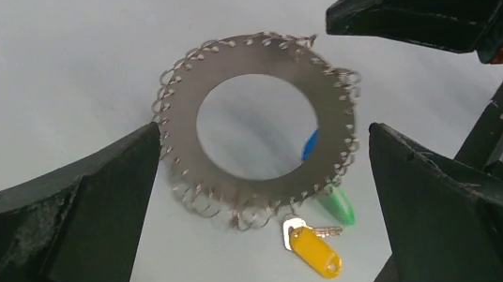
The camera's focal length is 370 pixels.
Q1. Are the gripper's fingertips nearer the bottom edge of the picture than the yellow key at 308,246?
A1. no

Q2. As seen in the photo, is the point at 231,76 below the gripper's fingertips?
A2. no

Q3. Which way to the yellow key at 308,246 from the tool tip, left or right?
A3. right

